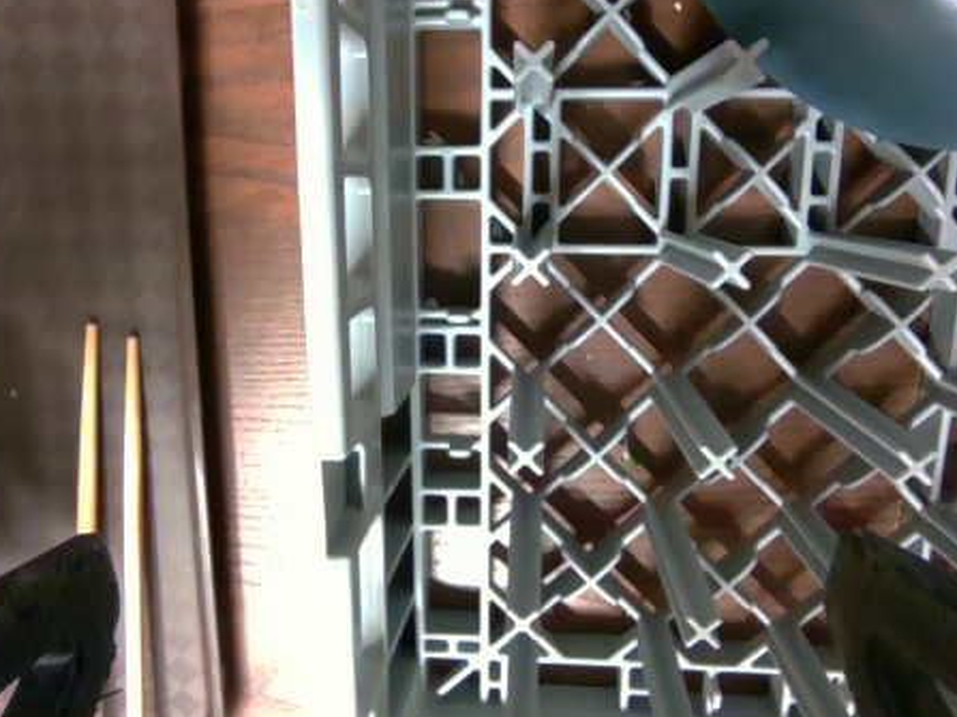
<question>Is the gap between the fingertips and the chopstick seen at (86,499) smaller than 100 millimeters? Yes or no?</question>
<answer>No.</answer>
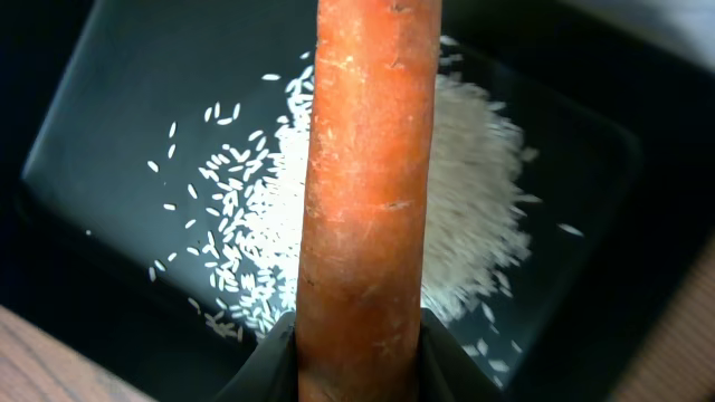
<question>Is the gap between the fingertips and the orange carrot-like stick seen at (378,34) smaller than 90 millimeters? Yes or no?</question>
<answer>Yes.</answer>
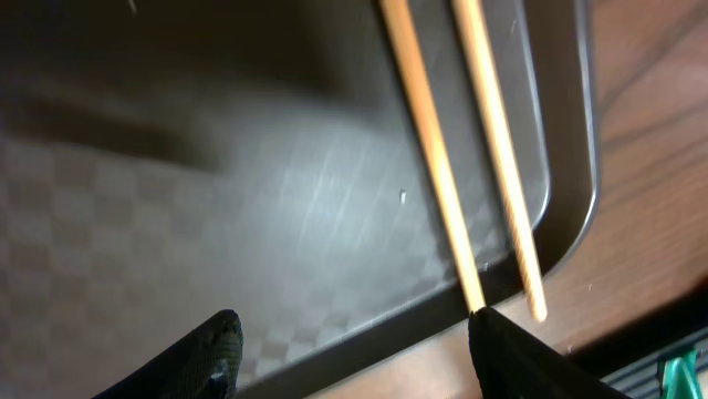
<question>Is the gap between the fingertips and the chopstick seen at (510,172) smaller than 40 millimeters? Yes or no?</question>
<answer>No.</answer>
